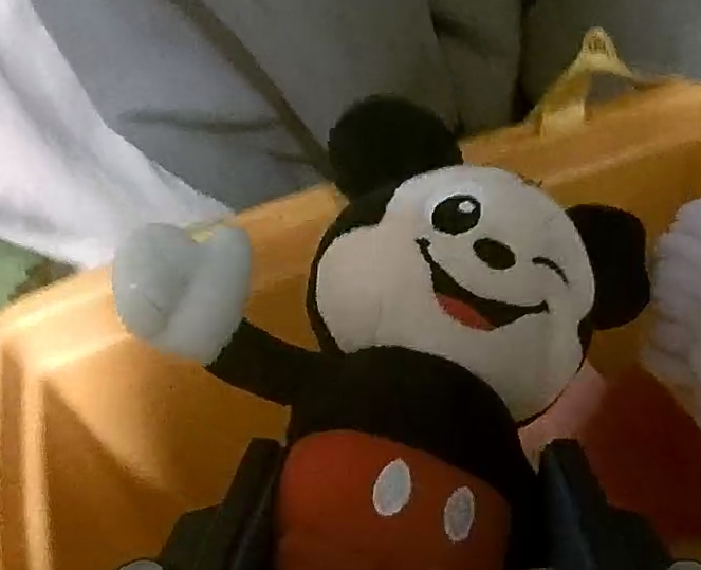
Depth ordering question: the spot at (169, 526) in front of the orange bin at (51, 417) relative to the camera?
no

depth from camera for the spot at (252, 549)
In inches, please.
about 3.4 inches

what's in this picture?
a winking mickey mouse plush sits between dark gripper fingers in front of an orange plastic container, with grey and white fabric behind it.

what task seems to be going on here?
picking up or placing a soft toy

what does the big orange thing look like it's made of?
it looks like it's made of smooth plastic.

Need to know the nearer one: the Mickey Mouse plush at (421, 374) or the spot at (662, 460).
the Mickey Mouse plush at (421, 374)

